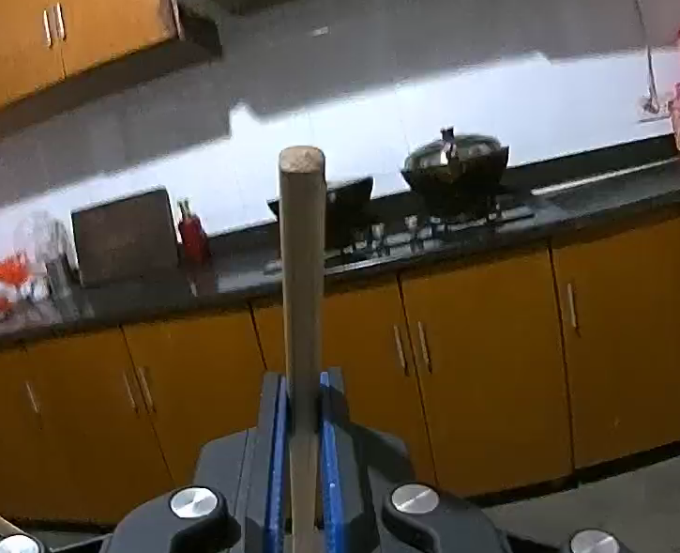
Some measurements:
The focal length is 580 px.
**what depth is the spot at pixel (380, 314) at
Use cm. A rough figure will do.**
145 cm

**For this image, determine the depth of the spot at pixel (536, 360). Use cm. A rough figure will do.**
142 cm

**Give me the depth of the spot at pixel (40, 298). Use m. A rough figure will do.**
2.10 m

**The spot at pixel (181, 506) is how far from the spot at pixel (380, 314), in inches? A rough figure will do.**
54 in

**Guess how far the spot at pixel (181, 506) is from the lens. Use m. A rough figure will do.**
0.08 m

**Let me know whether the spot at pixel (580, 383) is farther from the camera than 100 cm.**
yep

